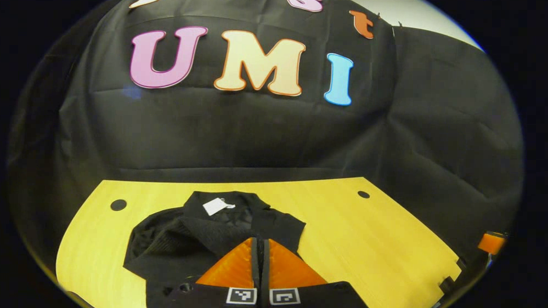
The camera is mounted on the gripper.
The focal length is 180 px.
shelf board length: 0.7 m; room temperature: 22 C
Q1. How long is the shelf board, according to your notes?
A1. 0.7 m

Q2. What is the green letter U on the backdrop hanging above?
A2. The U is pink-purple, not green.

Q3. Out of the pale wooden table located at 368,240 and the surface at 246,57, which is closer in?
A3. The pale wooden table located at 368,240 is closest.

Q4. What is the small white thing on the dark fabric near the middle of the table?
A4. A clothing tag

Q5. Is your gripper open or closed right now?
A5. My gripper is almost closed, with only a narrow gap between the fingers.

